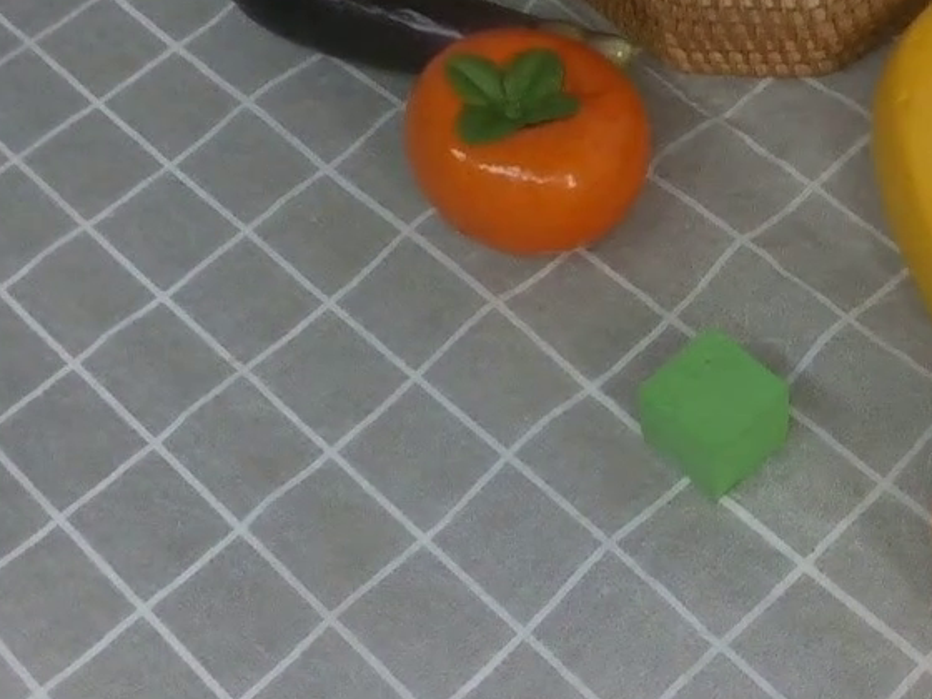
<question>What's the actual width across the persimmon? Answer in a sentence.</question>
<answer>In reality, the persimmon is 8.4 cm wide.</answer>
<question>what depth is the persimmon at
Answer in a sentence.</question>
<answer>The camera sees the persimmon at a depth of 50.7 cm.</answer>
